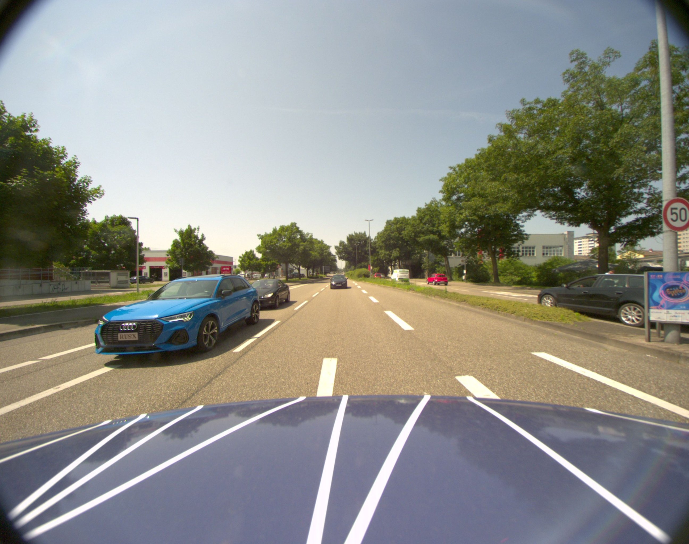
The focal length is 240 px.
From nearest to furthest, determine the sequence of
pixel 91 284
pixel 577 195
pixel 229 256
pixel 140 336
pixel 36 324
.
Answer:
pixel 140 336 → pixel 36 324 → pixel 577 195 → pixel 91 284 → pixel 229 256

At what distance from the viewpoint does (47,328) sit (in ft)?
25.7

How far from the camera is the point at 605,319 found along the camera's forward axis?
7.00 metres

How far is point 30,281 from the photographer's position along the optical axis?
60.6 feet

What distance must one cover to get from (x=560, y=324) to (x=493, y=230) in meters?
24.3

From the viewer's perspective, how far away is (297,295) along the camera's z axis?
1908cm

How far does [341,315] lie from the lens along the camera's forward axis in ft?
31.3

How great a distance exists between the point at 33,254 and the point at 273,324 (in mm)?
10128

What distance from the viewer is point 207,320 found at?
16.3ft

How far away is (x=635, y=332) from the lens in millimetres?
6381

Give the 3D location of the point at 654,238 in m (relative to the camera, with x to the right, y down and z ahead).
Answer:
(20.87, -2.46, 16.38)

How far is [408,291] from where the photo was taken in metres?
18.0

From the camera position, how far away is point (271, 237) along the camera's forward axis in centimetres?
4311

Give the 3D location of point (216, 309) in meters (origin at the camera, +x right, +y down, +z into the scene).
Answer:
(-2.94, 0.78, 5.50)

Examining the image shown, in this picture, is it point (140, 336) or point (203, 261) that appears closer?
point (140, 336)

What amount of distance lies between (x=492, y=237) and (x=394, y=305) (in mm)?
19945

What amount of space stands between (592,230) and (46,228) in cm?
3106

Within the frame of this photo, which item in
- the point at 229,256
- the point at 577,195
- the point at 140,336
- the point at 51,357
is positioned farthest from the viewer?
the point at 229,256

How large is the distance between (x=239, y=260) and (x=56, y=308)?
155 feet

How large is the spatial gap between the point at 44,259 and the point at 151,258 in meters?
54.7

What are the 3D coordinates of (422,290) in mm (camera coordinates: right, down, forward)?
(5081, 1069, 16111)

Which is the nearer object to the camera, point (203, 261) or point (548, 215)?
point (548, 215)

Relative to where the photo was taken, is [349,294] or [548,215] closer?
[349,294]
